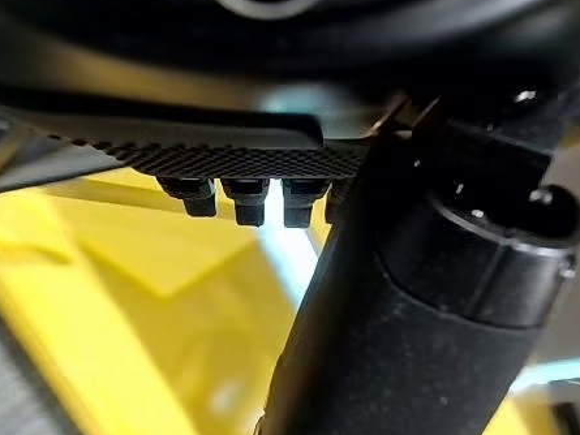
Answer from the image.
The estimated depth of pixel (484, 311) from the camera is 72 millimetres.
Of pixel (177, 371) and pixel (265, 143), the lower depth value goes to pixel (265, 143).
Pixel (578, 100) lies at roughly 63 millimetres from the camera.
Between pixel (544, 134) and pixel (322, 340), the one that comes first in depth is pixel (544, 134).
